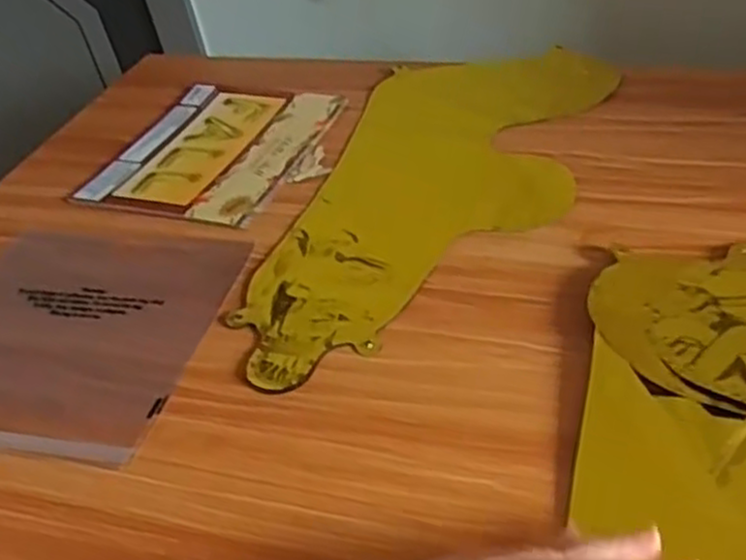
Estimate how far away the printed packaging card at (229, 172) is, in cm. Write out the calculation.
Opposite edges: (70, 198), (346, 100)
True size: about 24.9 cm
Apparent size = sqrt((346 - 70)^2 + (198 - 100)^2) = 293 px
Focal length: about 770 px
Distance from the camera = focal length * true size / apparent size = 770 * 24.9 / 293 = 65.4 cm
